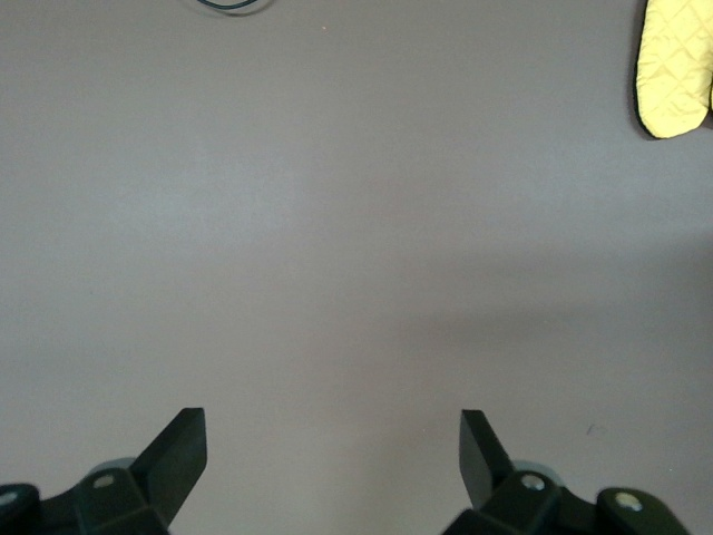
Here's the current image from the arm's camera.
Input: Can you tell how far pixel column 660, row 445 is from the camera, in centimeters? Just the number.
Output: 63.8
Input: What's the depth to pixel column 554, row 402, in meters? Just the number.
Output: 0.631
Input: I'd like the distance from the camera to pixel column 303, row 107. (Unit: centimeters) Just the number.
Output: 58.5
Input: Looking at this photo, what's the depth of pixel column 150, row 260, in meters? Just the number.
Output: 0.606
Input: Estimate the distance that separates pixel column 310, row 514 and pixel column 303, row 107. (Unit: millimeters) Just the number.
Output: 593
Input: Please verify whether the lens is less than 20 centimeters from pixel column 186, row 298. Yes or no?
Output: no
